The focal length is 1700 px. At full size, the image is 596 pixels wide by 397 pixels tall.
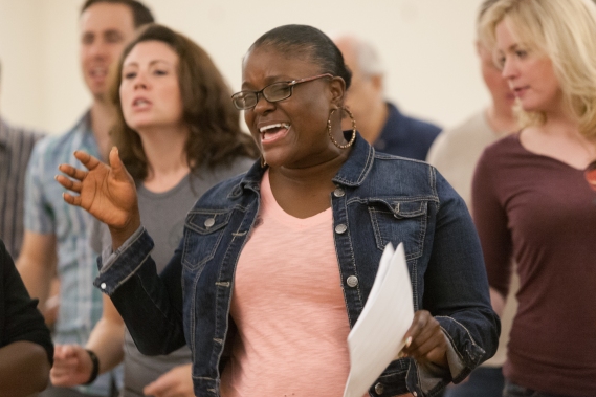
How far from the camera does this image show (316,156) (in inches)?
135

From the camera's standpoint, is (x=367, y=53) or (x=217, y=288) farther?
(x=367, y=53)

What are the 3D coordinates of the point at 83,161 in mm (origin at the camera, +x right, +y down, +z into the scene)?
(-414, -71, 3270)

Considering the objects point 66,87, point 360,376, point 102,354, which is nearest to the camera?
point 360,376

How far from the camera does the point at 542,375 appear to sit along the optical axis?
3.97 meters

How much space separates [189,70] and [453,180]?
4.50 feet

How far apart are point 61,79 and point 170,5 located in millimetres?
1433

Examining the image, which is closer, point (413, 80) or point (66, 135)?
point (66, 135)

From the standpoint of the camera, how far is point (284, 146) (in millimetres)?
3289

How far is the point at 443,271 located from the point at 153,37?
1990 mm

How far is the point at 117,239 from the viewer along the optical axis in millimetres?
3431

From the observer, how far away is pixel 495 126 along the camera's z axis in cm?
606

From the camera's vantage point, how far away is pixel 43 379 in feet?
11.3

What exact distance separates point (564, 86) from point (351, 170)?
3.10ft

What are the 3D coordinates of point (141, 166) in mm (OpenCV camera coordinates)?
(-459, -95, 4983)

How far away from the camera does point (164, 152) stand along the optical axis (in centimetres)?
497

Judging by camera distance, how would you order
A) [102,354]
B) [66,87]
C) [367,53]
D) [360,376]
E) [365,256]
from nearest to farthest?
[360,376] < [365,256] < [102,354] < [367,53] < [66,87]

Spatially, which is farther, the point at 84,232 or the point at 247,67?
the point at 84,232

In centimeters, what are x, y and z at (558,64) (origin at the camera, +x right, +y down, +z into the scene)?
(63, -32, 410)

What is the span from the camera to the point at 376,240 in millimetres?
3256

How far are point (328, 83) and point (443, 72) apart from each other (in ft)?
25.0

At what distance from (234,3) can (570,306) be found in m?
8.14

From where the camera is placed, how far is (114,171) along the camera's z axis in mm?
3364
